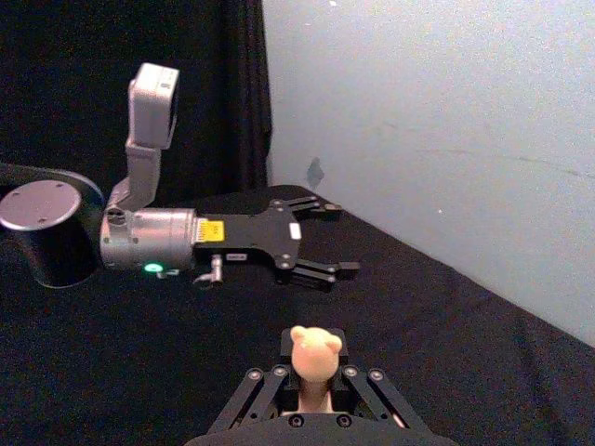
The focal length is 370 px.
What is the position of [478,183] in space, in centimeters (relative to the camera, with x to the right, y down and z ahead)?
(24.2, -5.3, 48.2)

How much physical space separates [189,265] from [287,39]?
64.6 cm

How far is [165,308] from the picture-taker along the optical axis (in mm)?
446

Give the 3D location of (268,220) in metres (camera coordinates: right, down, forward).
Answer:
(-0.026, -0.002, 0.356)

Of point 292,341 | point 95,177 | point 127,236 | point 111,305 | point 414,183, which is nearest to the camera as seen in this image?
point 292,341

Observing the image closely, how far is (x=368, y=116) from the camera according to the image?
2.079 feet

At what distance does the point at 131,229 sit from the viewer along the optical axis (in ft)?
1.015

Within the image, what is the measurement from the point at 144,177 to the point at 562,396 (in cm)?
41.3

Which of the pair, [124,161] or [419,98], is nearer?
[419,98]

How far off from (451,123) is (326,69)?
11.91 inches

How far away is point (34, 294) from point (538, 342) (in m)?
0.603

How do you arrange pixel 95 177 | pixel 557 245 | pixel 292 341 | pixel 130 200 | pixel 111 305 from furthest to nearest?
pixel 95 177 > pixel 111 305 > pixel 557 245 > pixel 130 200 > pixel 292 341

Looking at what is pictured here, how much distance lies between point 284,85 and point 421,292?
0.583 metres

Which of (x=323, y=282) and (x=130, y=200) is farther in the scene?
(x=323, y=282)

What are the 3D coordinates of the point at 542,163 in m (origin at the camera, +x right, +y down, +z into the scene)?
(0.278, -0.067, 0.408)

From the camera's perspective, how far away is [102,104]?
77.7 cm

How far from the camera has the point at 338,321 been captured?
1.418ft

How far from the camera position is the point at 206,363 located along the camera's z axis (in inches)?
14.45

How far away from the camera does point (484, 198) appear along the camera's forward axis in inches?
18.82

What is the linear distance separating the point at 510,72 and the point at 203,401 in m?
0.479

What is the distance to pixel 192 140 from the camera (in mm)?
901

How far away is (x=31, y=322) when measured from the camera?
0.411 metres

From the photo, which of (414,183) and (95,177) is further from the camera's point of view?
(95,177)
